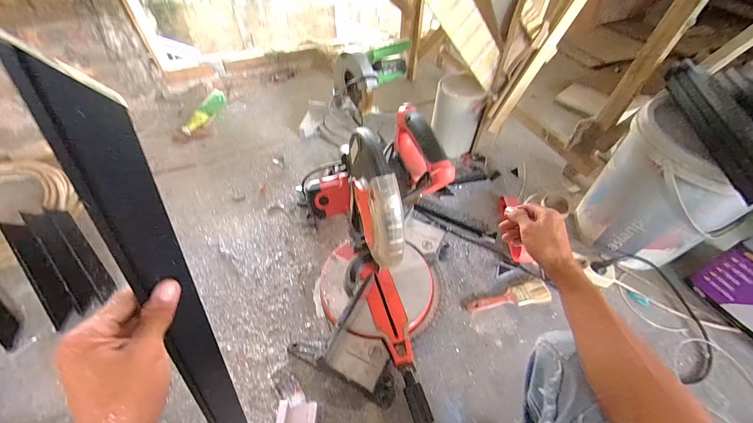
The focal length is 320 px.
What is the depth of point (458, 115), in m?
1.019
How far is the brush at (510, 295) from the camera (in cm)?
83.5
